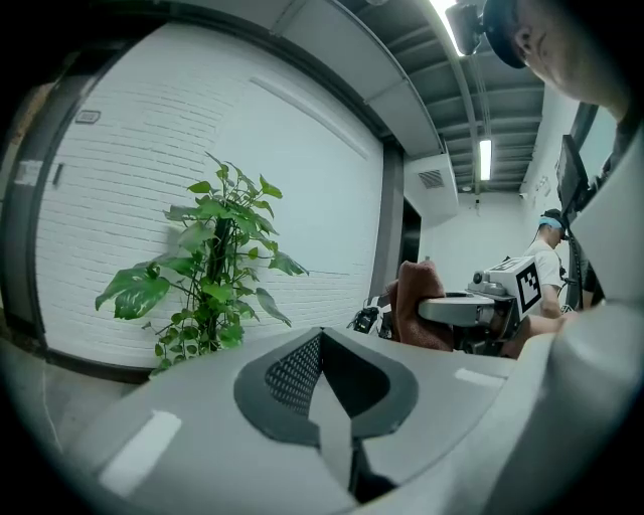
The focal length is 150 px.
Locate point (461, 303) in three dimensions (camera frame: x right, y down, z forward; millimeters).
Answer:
(164, 57, 138)

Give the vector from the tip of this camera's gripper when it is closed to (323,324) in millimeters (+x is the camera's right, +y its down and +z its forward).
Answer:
(3, 734, 1527)

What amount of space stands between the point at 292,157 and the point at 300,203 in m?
0.430

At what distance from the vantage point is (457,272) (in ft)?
9.010

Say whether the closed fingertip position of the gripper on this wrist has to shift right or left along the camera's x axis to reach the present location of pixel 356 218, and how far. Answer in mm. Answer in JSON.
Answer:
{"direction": "right", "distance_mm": 410}

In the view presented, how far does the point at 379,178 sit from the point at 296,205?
154.8 cm

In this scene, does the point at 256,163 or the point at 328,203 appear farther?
the point at 328,203

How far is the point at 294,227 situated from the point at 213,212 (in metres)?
0.839

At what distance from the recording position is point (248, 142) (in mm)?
947

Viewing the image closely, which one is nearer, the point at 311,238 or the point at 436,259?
the point at 311,238

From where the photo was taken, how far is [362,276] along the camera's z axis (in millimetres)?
1980

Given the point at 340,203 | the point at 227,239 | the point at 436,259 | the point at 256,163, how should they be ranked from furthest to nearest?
the point at 436,259
the point at 340,203
the point at 256,163
the point at 227,239

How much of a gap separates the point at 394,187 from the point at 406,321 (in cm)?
231.6

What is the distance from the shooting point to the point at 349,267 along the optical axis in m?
1.800

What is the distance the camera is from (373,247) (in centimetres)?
208.6

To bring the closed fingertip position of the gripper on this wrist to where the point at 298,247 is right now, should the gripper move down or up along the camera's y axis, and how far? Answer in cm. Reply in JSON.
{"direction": "up", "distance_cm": 11.9}

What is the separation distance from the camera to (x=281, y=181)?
117.1 cm

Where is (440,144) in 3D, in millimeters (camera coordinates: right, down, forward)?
(1668, -1577, 1542)

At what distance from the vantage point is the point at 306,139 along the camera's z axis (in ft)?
4.142

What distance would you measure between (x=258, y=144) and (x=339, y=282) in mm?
1566

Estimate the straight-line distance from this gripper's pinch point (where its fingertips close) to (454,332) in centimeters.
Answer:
17.4

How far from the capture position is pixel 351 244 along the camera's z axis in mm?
1784

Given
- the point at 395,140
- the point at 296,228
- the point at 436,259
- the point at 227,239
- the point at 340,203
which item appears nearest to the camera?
the point at 227,239

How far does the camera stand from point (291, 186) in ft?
4.042

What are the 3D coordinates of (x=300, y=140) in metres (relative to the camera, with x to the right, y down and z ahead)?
(-0.209, -1.088, 1.228)

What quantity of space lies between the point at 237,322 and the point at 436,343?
2.644 feet

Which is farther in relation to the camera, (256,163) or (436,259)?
(436,259)
